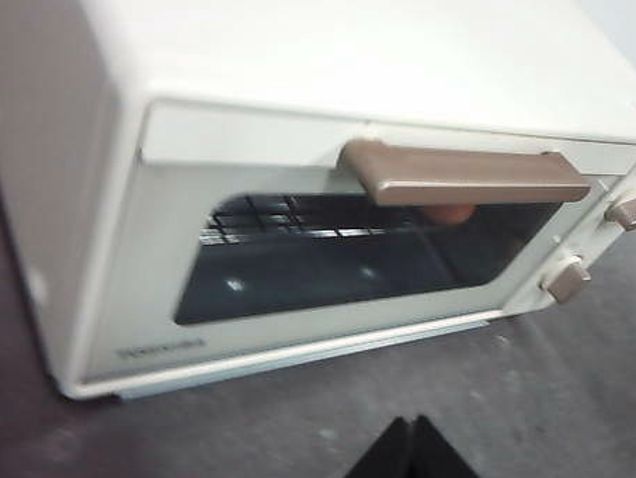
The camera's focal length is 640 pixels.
fingertip advance needed to reach the oven at (358, 182) - 5.4 inches
sideways and up-down TCP shift to the oven at (358, 182) - Left: 0.8 inches, then up: 0.8 inches
